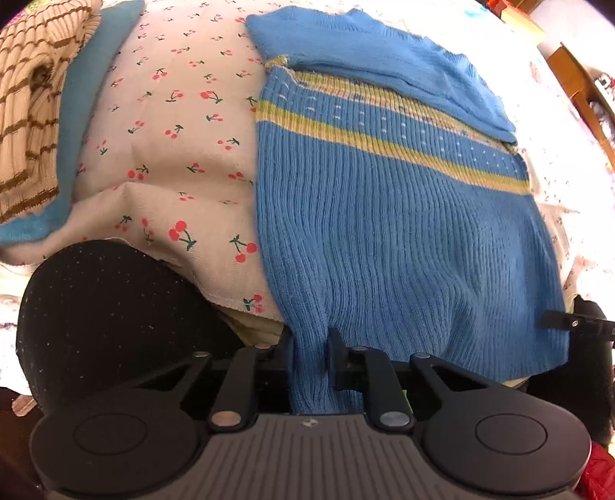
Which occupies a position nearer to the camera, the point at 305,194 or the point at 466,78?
the point at 305,194

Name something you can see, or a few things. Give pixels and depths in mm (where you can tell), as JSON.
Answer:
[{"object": "cherry-print sheet", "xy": [173, 153], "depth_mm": 174}, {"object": "teal cloth", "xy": [76, 126]}, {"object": "blue knit sweater", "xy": [384, 215], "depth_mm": 206}, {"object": "tan striped knit", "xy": [30, 114]}]

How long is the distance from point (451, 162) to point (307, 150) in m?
0.154

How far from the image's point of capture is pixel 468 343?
193mm

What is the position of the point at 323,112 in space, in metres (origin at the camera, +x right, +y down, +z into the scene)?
(0.012, -0.129, 0.214)

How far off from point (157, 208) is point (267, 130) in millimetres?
94

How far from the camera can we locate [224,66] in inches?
8.12

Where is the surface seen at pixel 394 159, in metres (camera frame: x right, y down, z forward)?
(0.071, -0.091, 0.222)

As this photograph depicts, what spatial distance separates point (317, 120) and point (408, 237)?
0.118m

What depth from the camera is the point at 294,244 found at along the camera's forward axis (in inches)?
6.99

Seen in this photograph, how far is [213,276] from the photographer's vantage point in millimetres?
162

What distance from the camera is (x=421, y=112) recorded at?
9.77 inches

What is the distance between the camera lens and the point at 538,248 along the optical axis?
0.810ft

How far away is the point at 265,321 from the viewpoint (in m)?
0.169

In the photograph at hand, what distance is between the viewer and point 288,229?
179 mm

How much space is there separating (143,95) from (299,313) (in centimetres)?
21.7

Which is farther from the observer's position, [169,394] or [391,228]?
[391,228]

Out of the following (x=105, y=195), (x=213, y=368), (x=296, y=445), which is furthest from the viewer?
(x=105, y=195)
